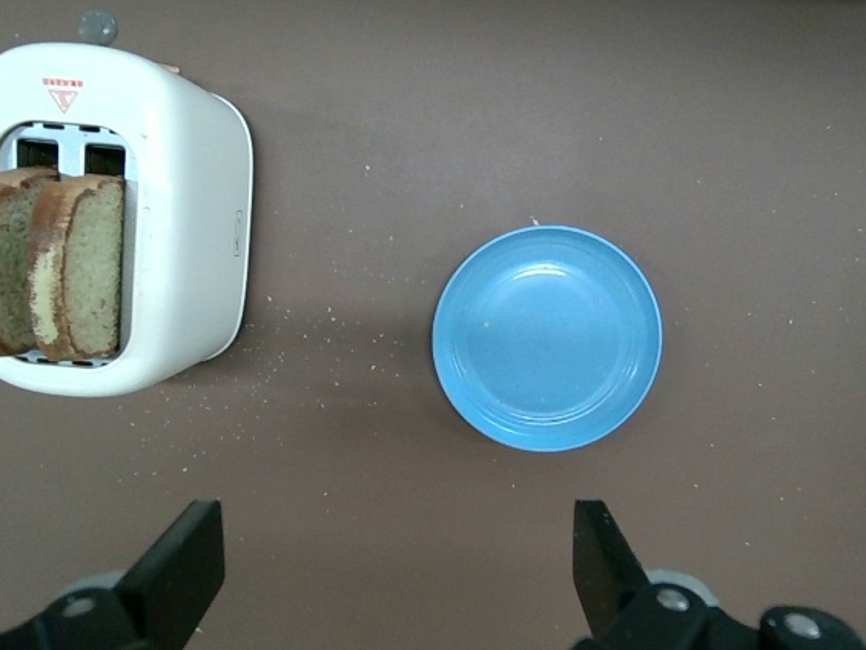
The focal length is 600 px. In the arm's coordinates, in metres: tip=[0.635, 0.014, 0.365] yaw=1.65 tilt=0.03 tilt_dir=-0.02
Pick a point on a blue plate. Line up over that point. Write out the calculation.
Blue plate: at (548, 337)
Where the gripper would land: (428, 307)
Error right in the picture: about 0.107 m
Error up in the picture: about -0.028 m
Picture right, in the arm's axes = (cos(yaw), sin(yaw)) = (cos(1.65), sin(1.65)) = (-0.079, 0.997)
Picture up, in the arm's axes = (-sin(yaw), cos(yaw)) = (-0.997, -0.079)
Move = error right * picture right + error up * picture up = 0.107 * (-0.079, 0.997) + (-0.028) * (-0.997, -0.079) = (0.019, 0.109) m
Goal = tip + move = (0.635, 0.014) + (0.019, 0.109) = (0.654, 0.123) m
Length of the move = sqrt(0.019^2 + 0.109^2) = 0.111 m
Lined up before the move (within 0.02 m)? 0.111 >= 0.02, so no
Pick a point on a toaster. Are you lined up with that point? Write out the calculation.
Toaster: at (174, 206)
Where the gripper would land: (428, 307)
Error right in the picture: about -0.154 m
Error up in the picture: about 0.090 m
Picture right, in the arm's axes = (cos(yaw), sin(yaw)) = (cos(1.65), sin(1.65)) = (-0.079, 0.997)
Picture up, in the arm's axes = (-sin(yaw), cos(yaw)) = (-0.997, -0.079)
Move = error right * picture right + error up * picture up = -0.154 * (-0.079, 0.997) + 0.090 * (-0.997, -0.079) = (-0.078, -0.161) m
Goal = tip + move = (0.635, 0.014) + (-0.078, -0.161) = (0.557, -0.147) m
Length of the move = sqrt((-0.078)^2 + (-0.161)^2) = 0.179 m
Lined up (within 0.02 m)? 0.179 >= 0.02, so no
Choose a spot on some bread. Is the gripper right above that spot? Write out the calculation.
Bread: at (36, 281)
Where the gripper would land: (428, 307)
Error right in the picture: about -0.195 m
Error up in the picture: about 0.053 m
Picture right, in the arm's axes = (cos(yaw), sin(yaw)) = (cos(1.65), sin(1.65)) = (-0.079, 0.997)
Picture up, in the arm's axes = (-sin(yaw), cos(yaw)) = (-0.997, -0.079)
Move = error right * picture right + error up * picture up = -0.195 * (-0.079, 0.997) + 0.053 * (-0.997, -0.079) = (-0.037, -0.199) m
Goal = tip + move = (0.635, 0.014) + (-0.037, -0.199) = (0.598, -0.185) m
Length of the move = sqrt((-0.037)^2 + (-0.199)^2) = 0.202 m
Lined up (within 0.02 m)? 0.202 >= 0.02, so no
